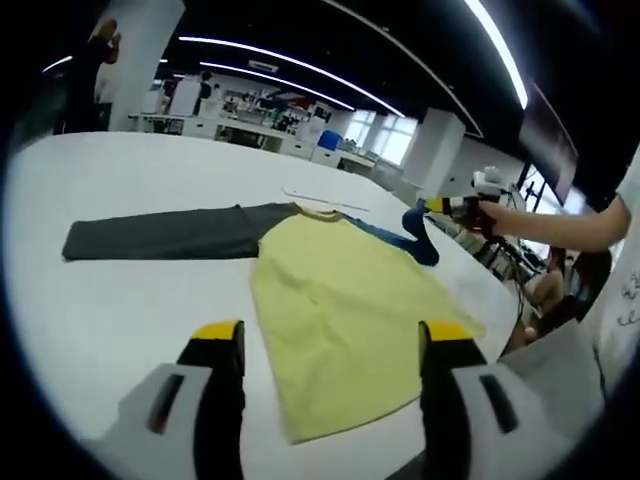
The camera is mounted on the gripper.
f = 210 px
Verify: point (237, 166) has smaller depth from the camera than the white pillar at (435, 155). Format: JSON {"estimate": true}
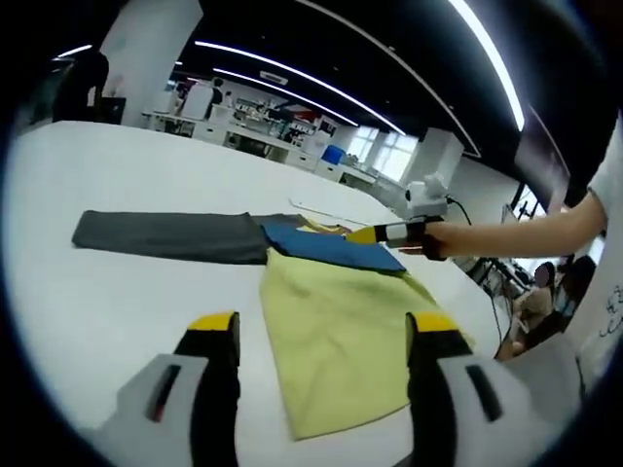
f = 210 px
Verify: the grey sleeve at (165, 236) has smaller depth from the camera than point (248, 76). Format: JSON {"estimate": true}
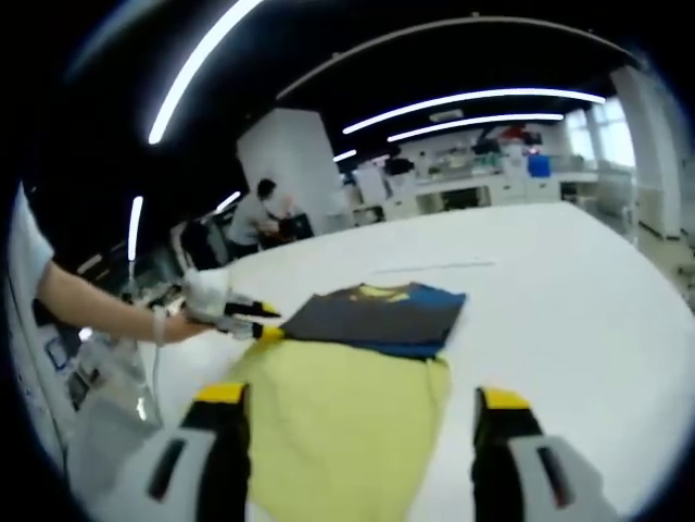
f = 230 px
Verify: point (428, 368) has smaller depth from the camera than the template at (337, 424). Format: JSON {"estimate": false}
